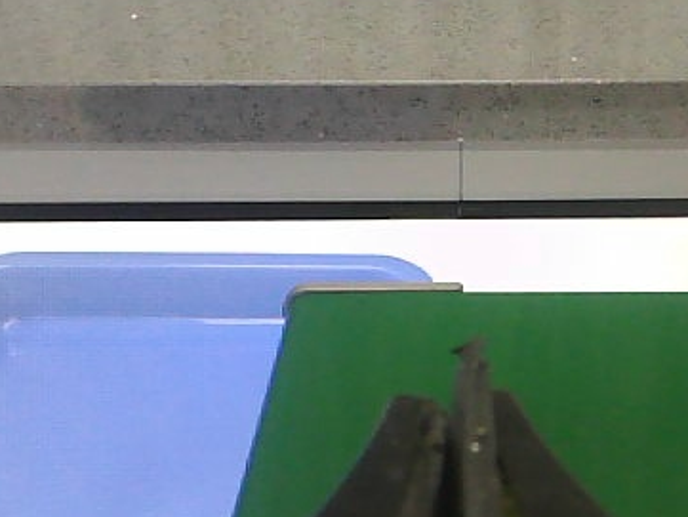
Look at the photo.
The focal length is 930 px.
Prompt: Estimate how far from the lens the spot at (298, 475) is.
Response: 33.2 cm.

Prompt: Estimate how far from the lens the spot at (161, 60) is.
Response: 58.9 cm.

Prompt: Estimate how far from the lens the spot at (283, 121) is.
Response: 56.5 cm.

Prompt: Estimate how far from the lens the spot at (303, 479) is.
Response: 33.0 cm.

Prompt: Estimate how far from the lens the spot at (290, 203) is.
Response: 60.2 cm.

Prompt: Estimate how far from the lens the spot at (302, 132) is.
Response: 56.9 cm.

